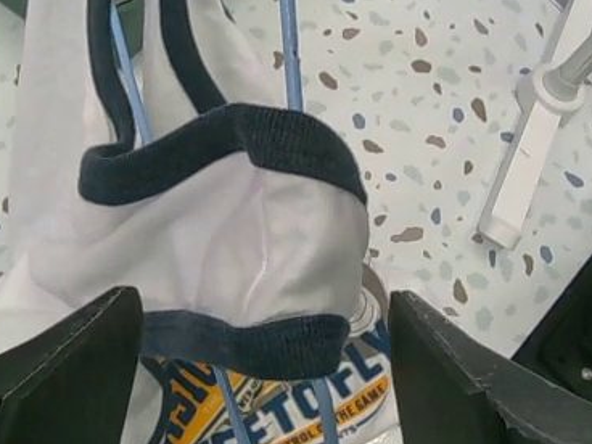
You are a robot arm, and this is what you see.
The spot at (444, 82) sits 582 mm from the camera.
From the camera's viewpoint, the closer of the spot at (287, 119) and the spot at (332, 78) is the spot at (287, 119).
Of the spot at (546, 242) and the spot at (275, 425), the more distant from the viewpoint is the spot at (546, 242).
The z-distance from the camera to the spot at (530, 300) is 516 mm.
In camera coordinates, the spot at (428, 229) has a depth of 516 mm.
